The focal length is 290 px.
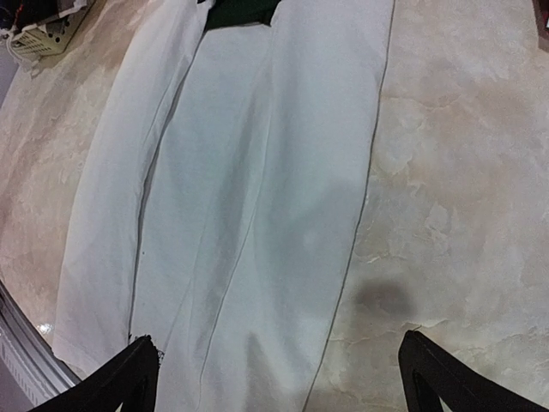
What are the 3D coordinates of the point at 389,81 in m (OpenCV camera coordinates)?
(0.080, -0.087, 0.184)

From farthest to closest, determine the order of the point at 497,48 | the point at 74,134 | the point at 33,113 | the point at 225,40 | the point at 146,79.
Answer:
1. the point at 33,113
2. the point at 74,134
3. the point at 146,79
4. the point at 225,40
5. the point at 497,48

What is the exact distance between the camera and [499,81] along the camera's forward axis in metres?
0.160

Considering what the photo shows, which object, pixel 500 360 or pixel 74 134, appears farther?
pixel 74 134

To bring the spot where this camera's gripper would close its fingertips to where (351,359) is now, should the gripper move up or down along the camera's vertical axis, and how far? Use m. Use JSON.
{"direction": "down", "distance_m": 0.045}

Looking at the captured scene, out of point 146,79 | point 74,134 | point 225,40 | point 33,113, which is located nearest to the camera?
point 225,40

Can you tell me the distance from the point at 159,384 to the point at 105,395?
180mm

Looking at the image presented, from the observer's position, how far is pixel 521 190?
0.483 ft

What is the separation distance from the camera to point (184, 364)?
196 mm

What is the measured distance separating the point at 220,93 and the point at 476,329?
9.94 inches

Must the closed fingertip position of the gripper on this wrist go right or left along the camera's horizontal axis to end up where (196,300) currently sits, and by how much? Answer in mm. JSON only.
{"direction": "left", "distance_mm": 59}

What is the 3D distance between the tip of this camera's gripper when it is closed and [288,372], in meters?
0.101

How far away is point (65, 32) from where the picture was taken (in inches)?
12.45

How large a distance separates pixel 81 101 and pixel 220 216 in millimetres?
252

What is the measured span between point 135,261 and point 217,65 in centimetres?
17.9

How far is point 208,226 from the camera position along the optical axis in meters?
0.207

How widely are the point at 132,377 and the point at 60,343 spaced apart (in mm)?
269

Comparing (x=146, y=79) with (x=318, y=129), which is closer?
(x=318, y=129)

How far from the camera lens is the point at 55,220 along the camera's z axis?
0.877 ft

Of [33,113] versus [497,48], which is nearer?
[497,48]

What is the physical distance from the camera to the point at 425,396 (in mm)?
75

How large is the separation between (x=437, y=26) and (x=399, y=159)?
12.4cm

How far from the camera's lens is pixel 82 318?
0.234 metres

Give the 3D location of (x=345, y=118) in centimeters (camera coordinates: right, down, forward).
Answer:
(4.6, -5.8, 18.5)

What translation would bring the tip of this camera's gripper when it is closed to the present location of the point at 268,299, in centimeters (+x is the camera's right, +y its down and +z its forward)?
(-0.6, 1.0, 9.3)

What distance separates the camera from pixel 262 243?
0.193m

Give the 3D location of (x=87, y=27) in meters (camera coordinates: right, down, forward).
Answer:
(-0.287, -0.269, 0.324)
